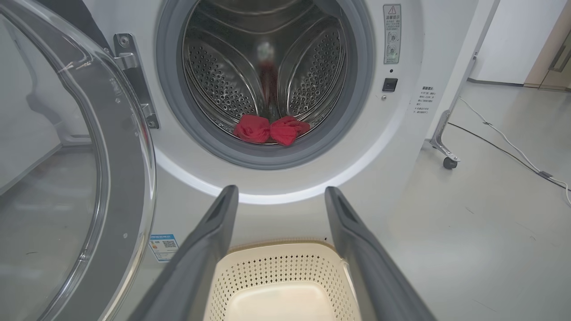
greater camera distance (the spot at (465, 145), the spot at (482, 275)): spot at (465, 145)
lens-to-spot at (416, 54) distance (millimetres): 311
excess range of the spot at (454, 197) relative to the spot at (272, 200) (millimetres): 381
